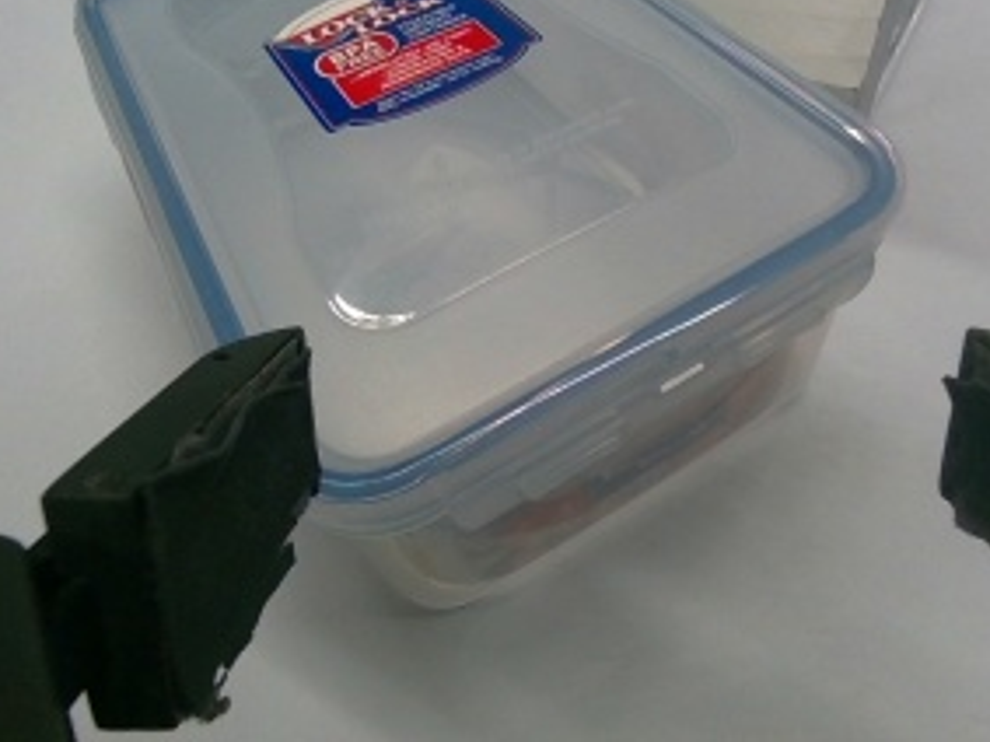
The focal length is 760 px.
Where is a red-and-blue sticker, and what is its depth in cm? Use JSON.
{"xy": [407, 40], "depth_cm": 17.9}
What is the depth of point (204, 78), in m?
0.177
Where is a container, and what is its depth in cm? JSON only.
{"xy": [484, 173], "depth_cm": 15.3}
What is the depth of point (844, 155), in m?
0.147
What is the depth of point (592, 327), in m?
0.127
